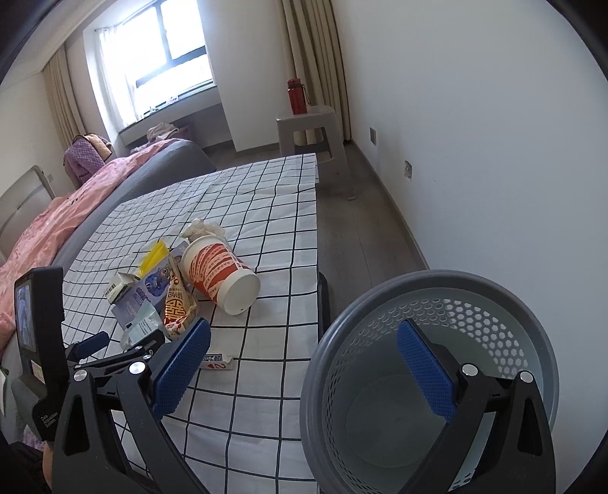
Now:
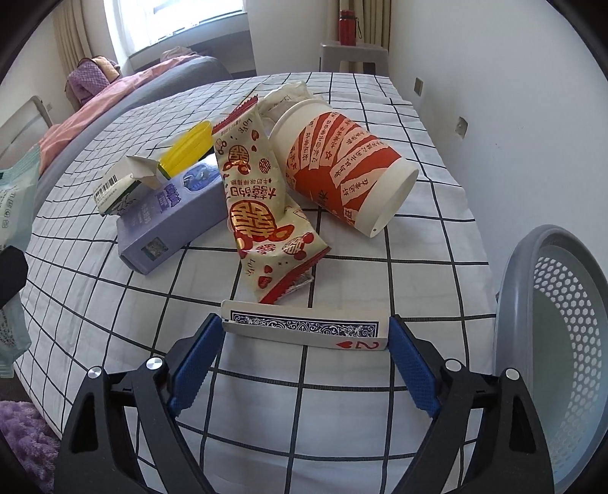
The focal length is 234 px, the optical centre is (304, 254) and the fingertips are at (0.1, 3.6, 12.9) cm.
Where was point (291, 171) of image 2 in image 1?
[192, 282]
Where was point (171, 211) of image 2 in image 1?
[143, 307]
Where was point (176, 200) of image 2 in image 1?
[145, 301]
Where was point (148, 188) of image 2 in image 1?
[131, 287]
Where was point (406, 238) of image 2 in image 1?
[261, 312]
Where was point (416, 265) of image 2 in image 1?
[261, 328]
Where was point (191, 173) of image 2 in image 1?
[150, 281]
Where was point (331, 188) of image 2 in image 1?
[206, 291]
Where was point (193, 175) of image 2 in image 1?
[151, 283]
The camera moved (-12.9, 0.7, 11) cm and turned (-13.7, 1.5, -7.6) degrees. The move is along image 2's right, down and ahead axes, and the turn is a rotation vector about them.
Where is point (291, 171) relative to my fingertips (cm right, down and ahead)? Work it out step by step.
Match in image 1: (192, 282)
Lens distortion: too large to triangulate
Depth ≈ 13.5 cm
Right of the camera ≈ -0.8 cm
Down from the camera ≈ -5.0 cm
Offset = (right, down, depth) - fingertips = (-0.8, -5.0, 13.5) - (0.1, 3.6, 12.9) = (-0.9, -8.6, 0.6) cm
Between the fingers? no
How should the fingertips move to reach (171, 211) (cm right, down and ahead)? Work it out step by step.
Match in image 1: (143, 307)
Lens distortion: too large to triangulate
Depth ≈ 13.5 cm
Right of the camera ≈ -8.8 cm
Down from the camera ≈ -2.8 cm
Offset = (right, down, depth) - fingertips = (-8.8, -2.8, 13.5) - (0.1, 3.6, 12.9) = (-8.9, -6.4, 0.6) cm
Between the fingers? no
